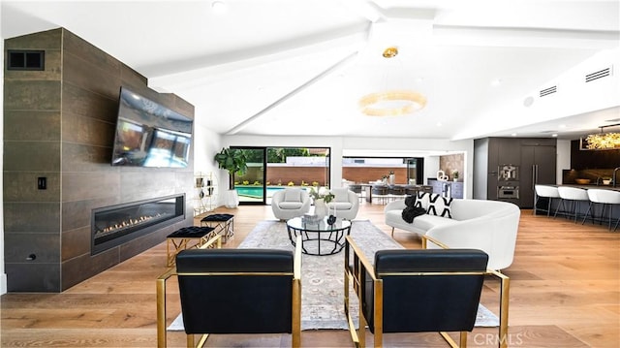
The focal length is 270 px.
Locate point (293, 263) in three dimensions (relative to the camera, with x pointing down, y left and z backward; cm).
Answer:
(50, 9, -153)

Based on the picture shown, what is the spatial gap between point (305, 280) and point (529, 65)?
5361mm

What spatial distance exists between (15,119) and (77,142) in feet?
1.67

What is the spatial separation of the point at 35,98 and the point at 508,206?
5.26 metres

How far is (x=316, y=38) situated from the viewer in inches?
130

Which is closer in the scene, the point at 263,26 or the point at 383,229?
the point at 263,26

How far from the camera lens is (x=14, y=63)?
2619 millimetres

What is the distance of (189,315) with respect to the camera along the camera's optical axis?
157 cm

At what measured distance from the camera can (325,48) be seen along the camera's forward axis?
3469 millimetres

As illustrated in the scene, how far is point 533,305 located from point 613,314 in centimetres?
62

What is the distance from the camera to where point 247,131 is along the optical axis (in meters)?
8.51

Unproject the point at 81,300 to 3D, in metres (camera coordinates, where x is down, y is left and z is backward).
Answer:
(1.17, 2.12, -2.54)

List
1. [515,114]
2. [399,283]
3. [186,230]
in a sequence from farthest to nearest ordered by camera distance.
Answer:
[515,114], [186,230], [399,283]

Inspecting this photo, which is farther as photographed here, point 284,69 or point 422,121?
point 422,121

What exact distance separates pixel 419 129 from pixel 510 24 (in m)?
5.34

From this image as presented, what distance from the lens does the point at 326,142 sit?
29.8ft

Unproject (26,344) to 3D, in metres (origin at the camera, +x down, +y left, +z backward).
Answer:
(1.19, 1.98, -1.91)

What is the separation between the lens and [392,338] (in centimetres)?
202

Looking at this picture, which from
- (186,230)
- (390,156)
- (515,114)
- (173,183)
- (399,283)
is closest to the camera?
(399,283)

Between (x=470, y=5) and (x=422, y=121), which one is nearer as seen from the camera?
(x=470, y=5)

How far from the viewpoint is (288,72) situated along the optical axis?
454cm

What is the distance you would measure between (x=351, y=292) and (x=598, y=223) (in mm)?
7144

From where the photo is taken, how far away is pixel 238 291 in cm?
153
